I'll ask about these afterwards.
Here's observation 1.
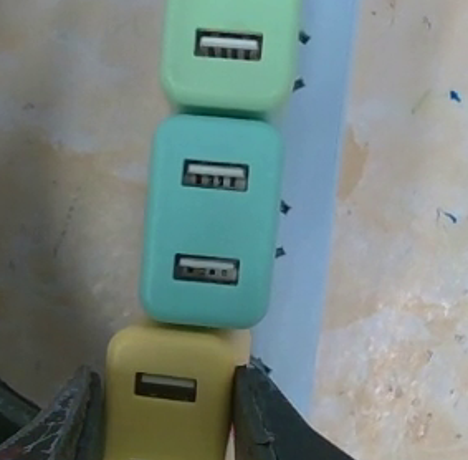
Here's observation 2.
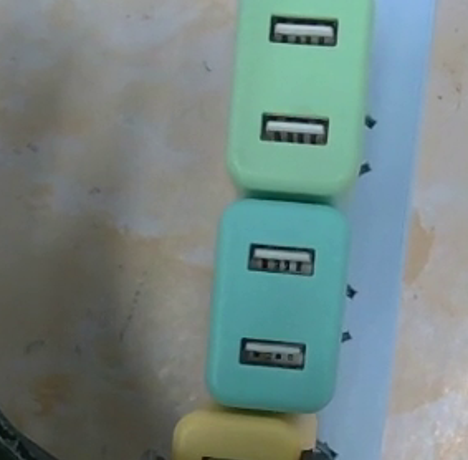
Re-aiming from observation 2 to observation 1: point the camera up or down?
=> down
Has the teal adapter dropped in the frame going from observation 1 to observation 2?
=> yes
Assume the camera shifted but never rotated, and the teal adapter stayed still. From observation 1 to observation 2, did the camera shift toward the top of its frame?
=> yes
